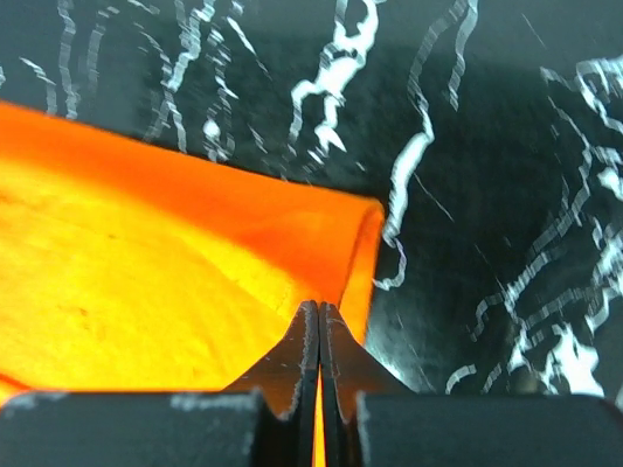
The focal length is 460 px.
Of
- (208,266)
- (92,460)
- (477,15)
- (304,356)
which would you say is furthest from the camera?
(208,266)

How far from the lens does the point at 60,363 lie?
0.255 meters

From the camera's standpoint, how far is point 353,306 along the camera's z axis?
20.6 cm

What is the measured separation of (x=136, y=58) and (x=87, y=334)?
0.146 metres

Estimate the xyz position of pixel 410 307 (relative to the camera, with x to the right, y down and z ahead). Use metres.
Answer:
(0.044, 0.033, 0.203)

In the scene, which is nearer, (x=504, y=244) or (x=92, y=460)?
(x=92, y=460)

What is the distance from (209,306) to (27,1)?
7.11 inches

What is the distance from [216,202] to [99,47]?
10.0 cm

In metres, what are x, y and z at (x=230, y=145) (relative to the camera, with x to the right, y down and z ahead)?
(-0.038, -0.041, 0.218)

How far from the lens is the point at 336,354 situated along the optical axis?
99 mm

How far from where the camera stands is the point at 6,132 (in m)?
0.243

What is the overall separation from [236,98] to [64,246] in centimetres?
12.3

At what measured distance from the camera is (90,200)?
235 millimetres

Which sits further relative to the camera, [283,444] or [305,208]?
[305,208]

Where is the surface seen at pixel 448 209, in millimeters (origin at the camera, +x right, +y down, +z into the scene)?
(59, -10, 195)

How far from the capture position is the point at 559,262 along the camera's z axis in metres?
0.185

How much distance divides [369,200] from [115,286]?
14.0 centimetres

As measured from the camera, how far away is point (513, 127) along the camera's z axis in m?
0.186

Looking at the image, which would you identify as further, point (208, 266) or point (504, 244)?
point (208, 266)

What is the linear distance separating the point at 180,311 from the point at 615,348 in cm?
19.8

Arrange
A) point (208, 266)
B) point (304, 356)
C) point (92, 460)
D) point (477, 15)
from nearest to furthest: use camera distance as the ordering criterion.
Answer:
point (92, 460) < point (304, 356) < point (477, 15) < point (208, 266)

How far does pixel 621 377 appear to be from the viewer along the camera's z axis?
0.598 ft

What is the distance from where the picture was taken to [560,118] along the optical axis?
0.593 feet
